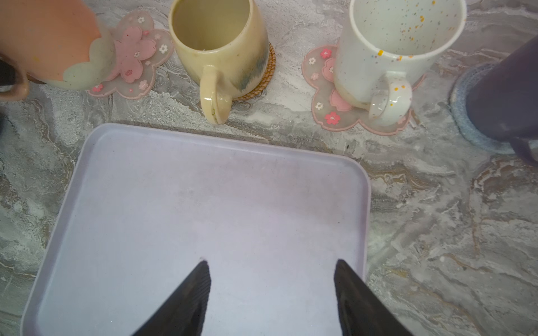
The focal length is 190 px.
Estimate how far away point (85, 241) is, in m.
0.247
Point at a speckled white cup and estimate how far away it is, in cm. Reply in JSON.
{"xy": [396, 34], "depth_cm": 21.5}
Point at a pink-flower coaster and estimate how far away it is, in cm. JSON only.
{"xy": [144, 47], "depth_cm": 30.3}
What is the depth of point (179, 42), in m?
0.178
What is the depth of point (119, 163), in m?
0.264
